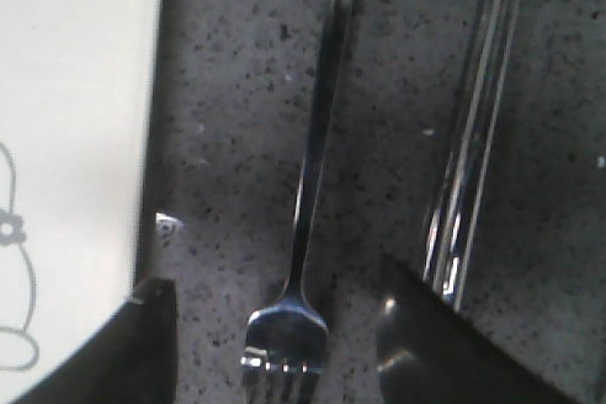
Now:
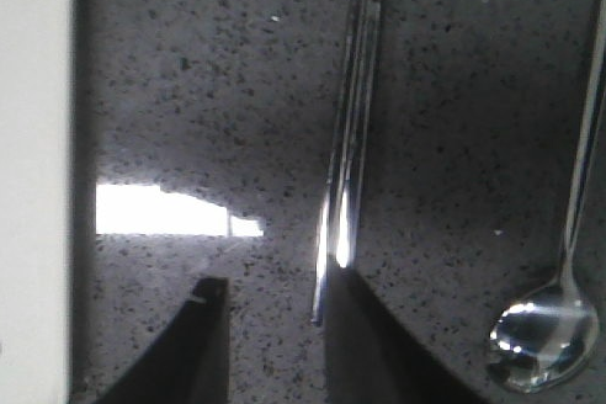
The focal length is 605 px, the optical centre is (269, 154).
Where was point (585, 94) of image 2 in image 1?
out of view
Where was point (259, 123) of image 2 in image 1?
[364, 110]
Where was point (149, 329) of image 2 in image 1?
[215, 342]
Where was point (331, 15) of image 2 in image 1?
out of view
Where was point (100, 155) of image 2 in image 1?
[175, 134]
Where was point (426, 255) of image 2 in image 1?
[545, 278]
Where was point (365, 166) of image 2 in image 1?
[484, 170]
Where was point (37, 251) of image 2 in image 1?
[91, 242]
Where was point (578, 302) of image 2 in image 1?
out of view
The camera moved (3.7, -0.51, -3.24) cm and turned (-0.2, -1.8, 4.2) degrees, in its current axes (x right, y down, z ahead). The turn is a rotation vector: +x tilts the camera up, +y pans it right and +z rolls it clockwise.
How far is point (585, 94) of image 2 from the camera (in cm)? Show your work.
Same point in image 1: out of view, so can't triangulate
Depth by eye: about 21.0 cm
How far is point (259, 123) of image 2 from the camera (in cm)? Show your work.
Same point in image 1: (364, 110)
Lens distortion: small
Without the rotation = (364, 110) rotated by (0.2, 1.8, -4.2) degrees = (380, 100)
Parallax in x = 380 - 259 = 121 px
Pixels from centre = 380 - 269 = 111 px
Depth = (focal length * move right - pixels from centre * move ahead) / parallax = (605 * 3.7 - 111 * (-3.24)) / 121 = (2238.5 - (-359.64)) / 121 = 2598.14 / 121 = 21.5 cm
